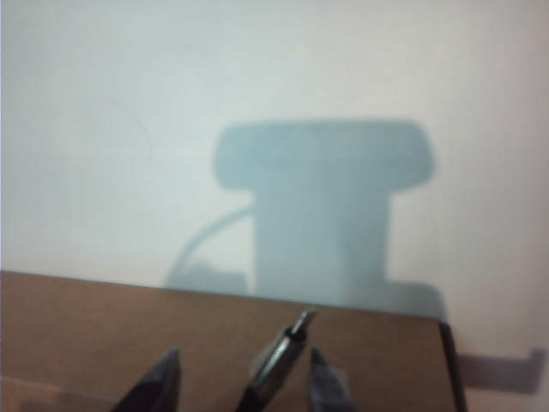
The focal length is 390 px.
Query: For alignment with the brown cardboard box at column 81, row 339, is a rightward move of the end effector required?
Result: No.
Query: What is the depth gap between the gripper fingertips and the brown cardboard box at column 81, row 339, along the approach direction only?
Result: 41 millimetres.
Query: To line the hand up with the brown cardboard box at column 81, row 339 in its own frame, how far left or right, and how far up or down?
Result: Left by 68 millimetres; down by 38 millimetres.
